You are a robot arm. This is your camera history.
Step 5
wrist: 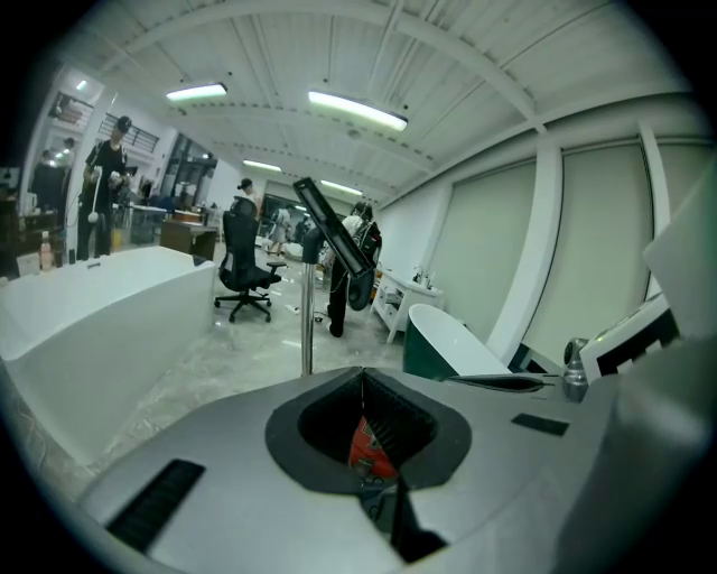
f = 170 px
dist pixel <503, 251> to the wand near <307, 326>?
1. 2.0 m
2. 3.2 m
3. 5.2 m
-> 1
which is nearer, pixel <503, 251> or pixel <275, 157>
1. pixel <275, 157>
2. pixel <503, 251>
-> 2
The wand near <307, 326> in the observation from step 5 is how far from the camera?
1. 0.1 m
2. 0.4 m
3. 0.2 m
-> 2
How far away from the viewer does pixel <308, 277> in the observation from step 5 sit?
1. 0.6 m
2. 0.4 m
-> 2
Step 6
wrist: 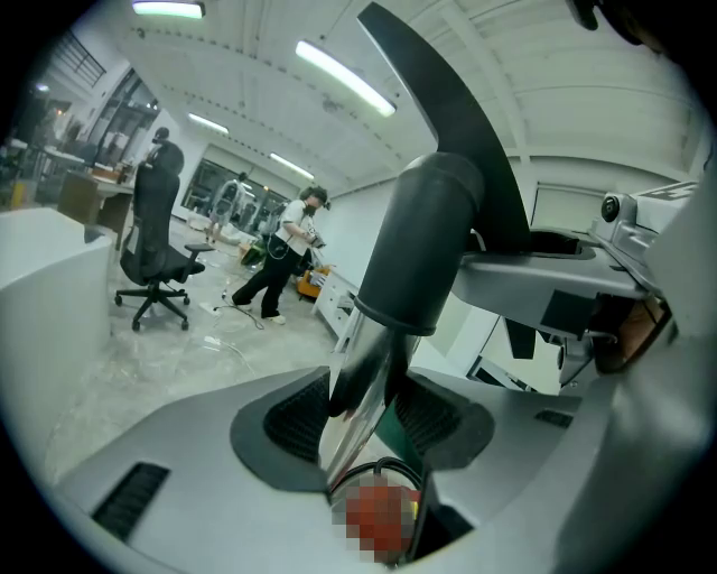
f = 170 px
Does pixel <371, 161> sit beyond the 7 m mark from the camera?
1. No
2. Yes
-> 1
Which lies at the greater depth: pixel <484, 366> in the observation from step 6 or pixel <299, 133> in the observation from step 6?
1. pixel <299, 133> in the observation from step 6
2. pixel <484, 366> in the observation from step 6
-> 1
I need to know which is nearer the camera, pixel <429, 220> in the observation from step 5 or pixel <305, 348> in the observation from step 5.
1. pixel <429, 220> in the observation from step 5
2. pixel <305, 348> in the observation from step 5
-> 2
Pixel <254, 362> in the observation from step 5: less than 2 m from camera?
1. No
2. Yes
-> 2
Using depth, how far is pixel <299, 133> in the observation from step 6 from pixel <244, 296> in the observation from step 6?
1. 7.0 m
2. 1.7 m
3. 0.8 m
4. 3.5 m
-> 4
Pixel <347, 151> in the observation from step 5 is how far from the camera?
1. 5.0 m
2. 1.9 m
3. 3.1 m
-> 3
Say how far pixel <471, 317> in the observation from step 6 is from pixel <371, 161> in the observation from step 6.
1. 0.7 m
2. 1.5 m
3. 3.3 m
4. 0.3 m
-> 3
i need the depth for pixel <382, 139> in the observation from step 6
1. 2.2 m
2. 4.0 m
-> 1
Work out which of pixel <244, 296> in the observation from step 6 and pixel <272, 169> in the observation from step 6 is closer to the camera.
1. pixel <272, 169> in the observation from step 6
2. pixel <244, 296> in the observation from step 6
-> 2
